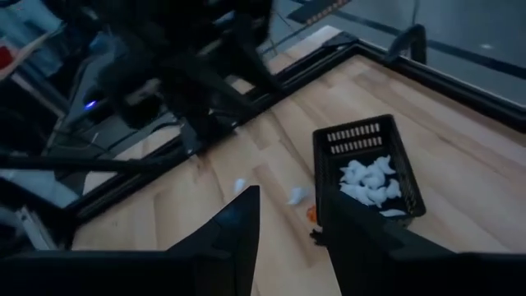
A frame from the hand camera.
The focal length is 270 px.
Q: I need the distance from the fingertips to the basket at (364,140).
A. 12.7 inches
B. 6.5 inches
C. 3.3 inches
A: A
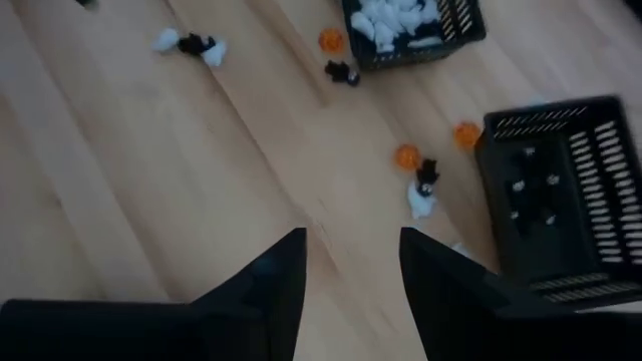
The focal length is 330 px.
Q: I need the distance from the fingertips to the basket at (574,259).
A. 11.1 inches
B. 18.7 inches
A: A
